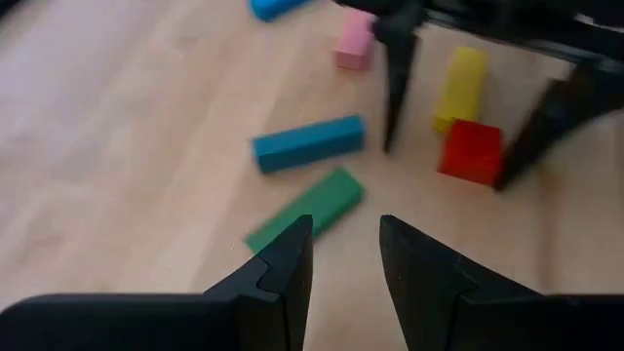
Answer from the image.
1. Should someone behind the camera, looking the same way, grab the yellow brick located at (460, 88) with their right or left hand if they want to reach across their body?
Left
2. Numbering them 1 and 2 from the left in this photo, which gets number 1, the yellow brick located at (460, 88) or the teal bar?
The teal bar
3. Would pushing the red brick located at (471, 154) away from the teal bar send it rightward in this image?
Yes
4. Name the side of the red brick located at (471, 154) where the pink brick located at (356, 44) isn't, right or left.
Right
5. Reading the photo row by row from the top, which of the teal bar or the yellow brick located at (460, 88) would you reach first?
The yellow brick
